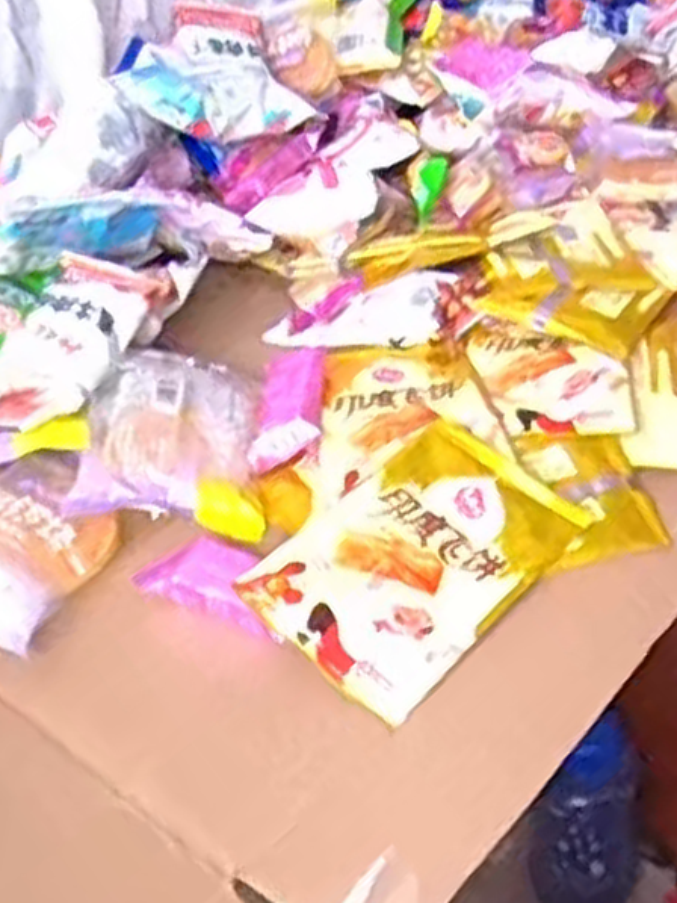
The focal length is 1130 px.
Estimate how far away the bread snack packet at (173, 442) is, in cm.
61.7
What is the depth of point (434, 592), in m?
0.543
